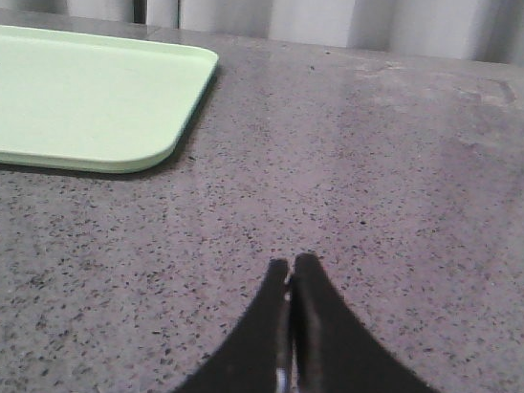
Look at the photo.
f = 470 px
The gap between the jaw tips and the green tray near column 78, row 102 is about 12.7 in.
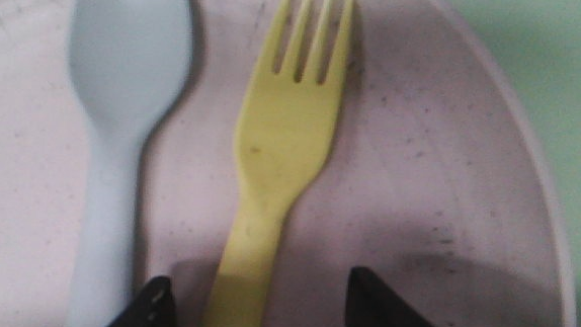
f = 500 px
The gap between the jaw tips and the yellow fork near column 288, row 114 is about 2.0 in.
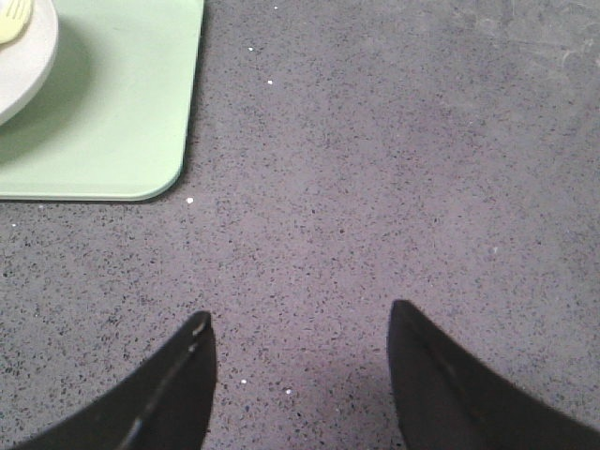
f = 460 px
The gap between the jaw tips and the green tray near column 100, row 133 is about 12.7 in.
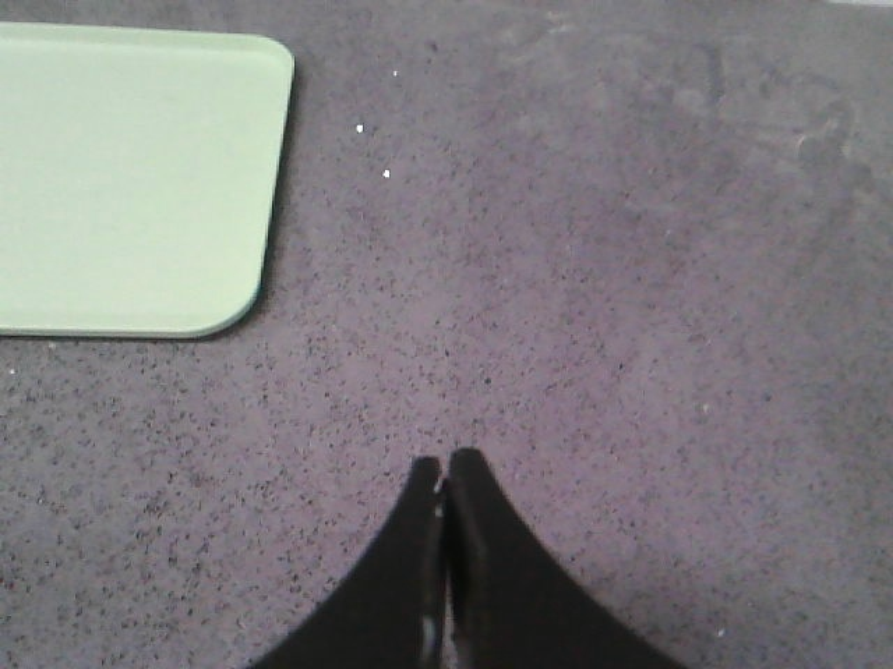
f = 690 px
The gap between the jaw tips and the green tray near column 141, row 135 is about 16.1 in.
